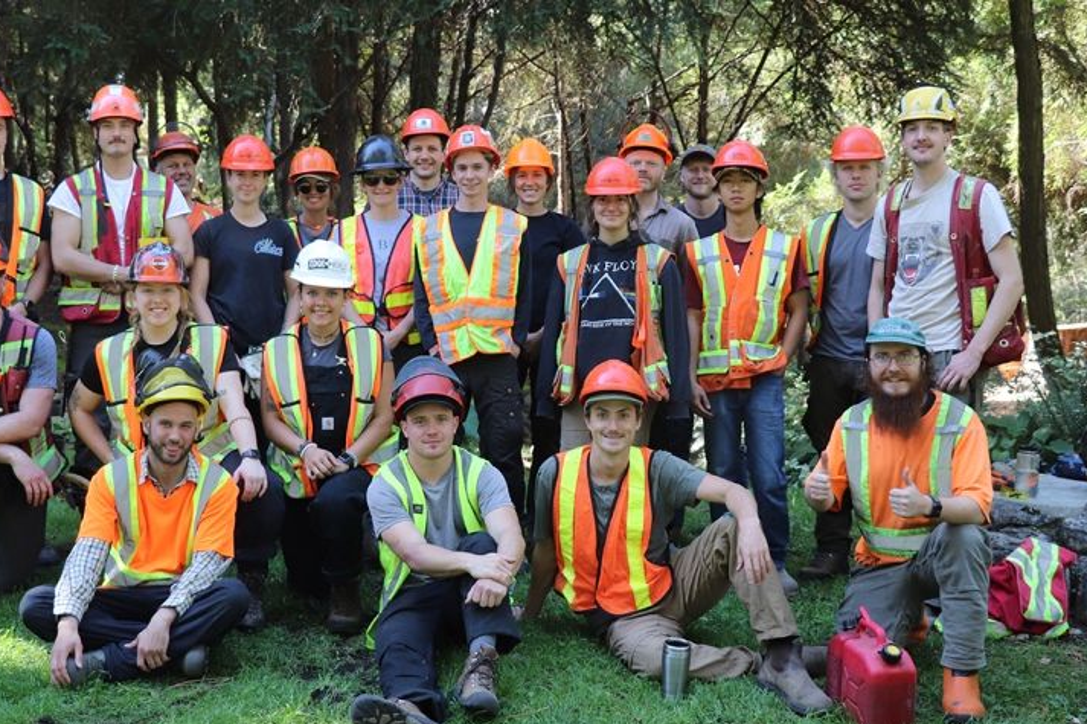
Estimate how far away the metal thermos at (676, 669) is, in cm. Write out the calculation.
Edges: (678, 637), (672, 700)
True span across the view ≈ 23.6 cm
Span in pixels = √((678 - 672)² + (700 - 637)²) = 63 px
Focal length ≈ 1140 px
Distance = focal length · true span / span in pixels = 1140 · 23.6 / 63 = 427.0 cm
